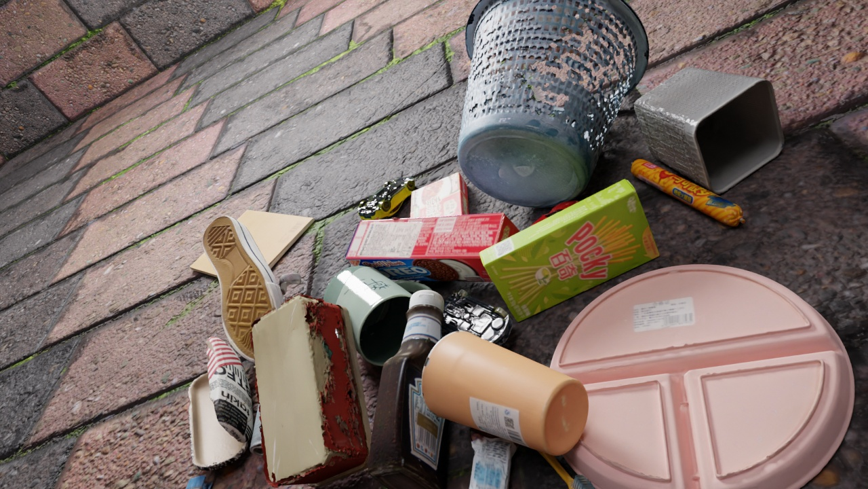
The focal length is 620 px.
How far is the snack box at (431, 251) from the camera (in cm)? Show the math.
Endpoints: (350, 240), (517, 231)
Physical span ≈ 18.8 cm
Span in the image = √((517 - 350)² + (240 - 231)²) = 167 px
Depth = focal length · physical span / span in the image = 620 · 18.8 / 167 = 69.8 cm
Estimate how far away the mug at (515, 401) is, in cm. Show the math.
Endpoints: (425, 363), (584, 431)
Physical span ≈ 14.0 cm
Span in the image = √((584 - 425)² + (431 - 363)²) = 173 px
Depth = focal length · physical span / span in the image = 620 · 14.0 / 173 = 50.2 cm
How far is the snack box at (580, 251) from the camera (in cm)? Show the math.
Endpoints: (496, 288), (645, 214)
Physical span ≈ 16.1 cm
Span in the image = √((645 - 496)² + (288 - 214)²) = 166 px
Depth = focal length · physical span / span in the image = 620 · 16.1 / 166 = 60.1 cm
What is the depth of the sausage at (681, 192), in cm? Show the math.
Endpoints: (631, 164), (744, 221)
Physical span ≈ 13.0 cm
Span in the image = √((744 - 631)² + (221 - 164)²) = 127 px
Depth = focal length · physical span / span in the image = 620 · 13.0 / 127 = 63.5 cm
